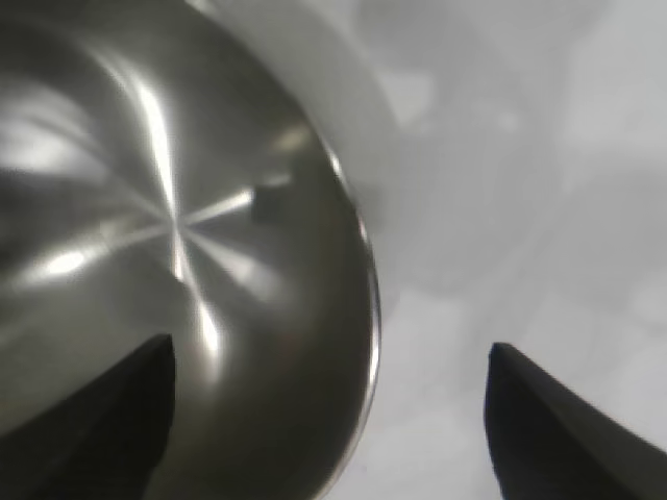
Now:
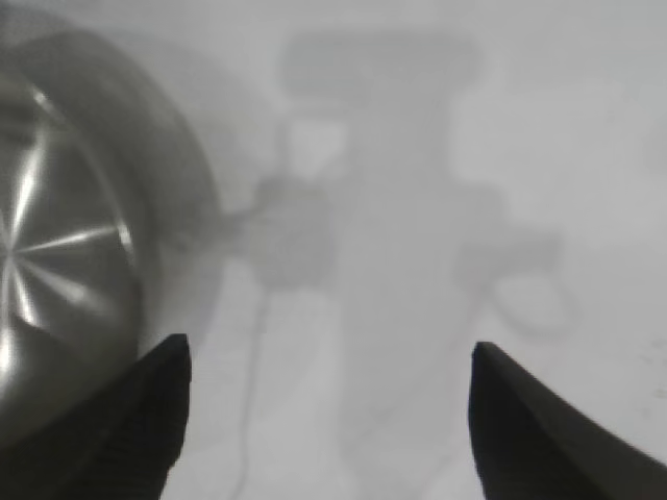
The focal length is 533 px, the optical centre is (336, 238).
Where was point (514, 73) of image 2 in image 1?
out of view
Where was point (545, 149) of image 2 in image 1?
[601, 53]
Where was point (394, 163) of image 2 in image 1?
[417, 97]
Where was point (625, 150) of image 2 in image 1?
out of view
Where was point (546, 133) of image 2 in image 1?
[601, 33]
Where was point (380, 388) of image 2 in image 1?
[432, 350]
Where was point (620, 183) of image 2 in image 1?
out of view
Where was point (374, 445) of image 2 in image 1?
[432, 411]
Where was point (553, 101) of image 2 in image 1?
out of view
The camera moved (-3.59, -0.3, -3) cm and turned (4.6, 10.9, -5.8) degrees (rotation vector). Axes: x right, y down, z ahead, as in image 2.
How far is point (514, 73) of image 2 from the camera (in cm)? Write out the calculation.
Same point in image 1: out of view, so can't triangulate
Estimated depth ≈ 27.1 cm
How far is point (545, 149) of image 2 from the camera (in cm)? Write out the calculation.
Same point in image 1: (601, 53)
Lens distortion: small
Corrected for the turn = (601, 53) rotated by (-4.6, -10.9, 5.8) degrees = (493, 131)
Disparity in x = 493 - 545 = -52 px
Pixels from centre = 493 - 336 = 157 px
Depth = (focal length × move right - pixels from centre × move ahead) / disparity = (533 × (-3.59) - 157 × (-3)) / (-52) = (-1913.47 - (-471)) / (-52) = -1442.47 / (-52) = 27.7 cm
